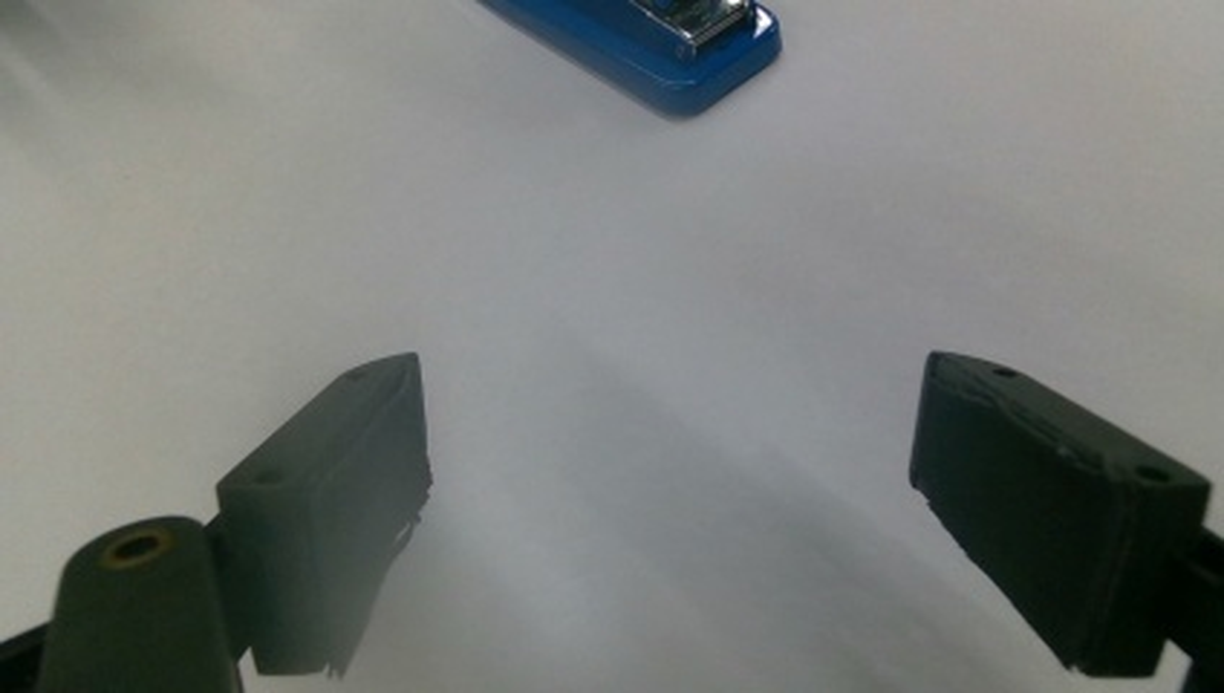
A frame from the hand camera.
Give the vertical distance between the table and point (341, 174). 0.0 centimetres.
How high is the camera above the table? 13.5 centimetres.
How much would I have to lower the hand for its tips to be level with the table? 3.3 centimetres.
